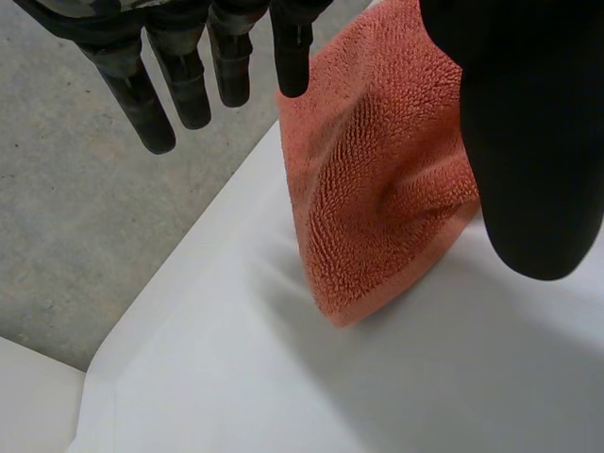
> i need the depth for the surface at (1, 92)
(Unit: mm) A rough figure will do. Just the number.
412
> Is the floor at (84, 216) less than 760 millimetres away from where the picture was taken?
yes
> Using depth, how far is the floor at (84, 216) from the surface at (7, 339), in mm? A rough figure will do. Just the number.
178
